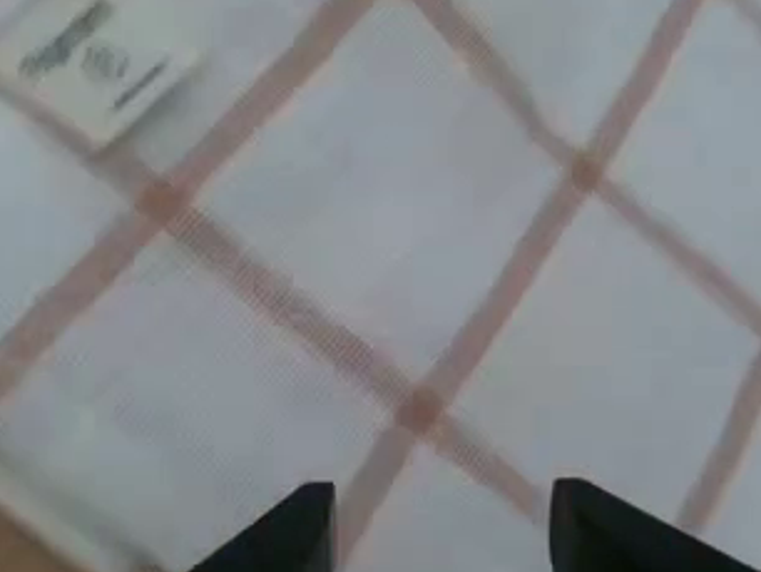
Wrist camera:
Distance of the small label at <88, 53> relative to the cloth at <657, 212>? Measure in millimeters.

My estimate is 126 mm.

